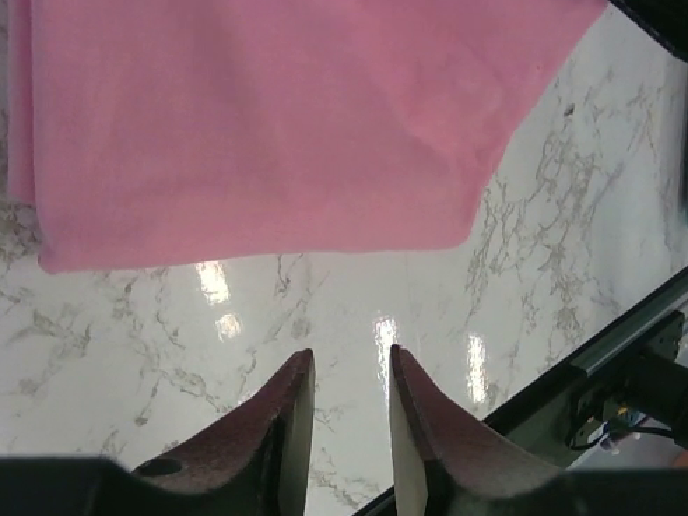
Is pixel x=544, y=112 less than 20 centimetres out from the lens?
(1) No (2) Yes
(1)
Is pixel x=662, y=101 less than 35 centimetres out from the lens?
(1) Yes (2) No
(2)
Is pixel x=669, y=66 less than 90 centimetres out from the lens?
(1) No (2) Yes
(2)
Is pixel x=290, y=434 less than 19 centimetres out from the lens?
(1) No (2) Yes
(2)
Is pixel x=232, y=143 less than 10 centimetres out from the lens?
(1) Yes (2) No
(2)
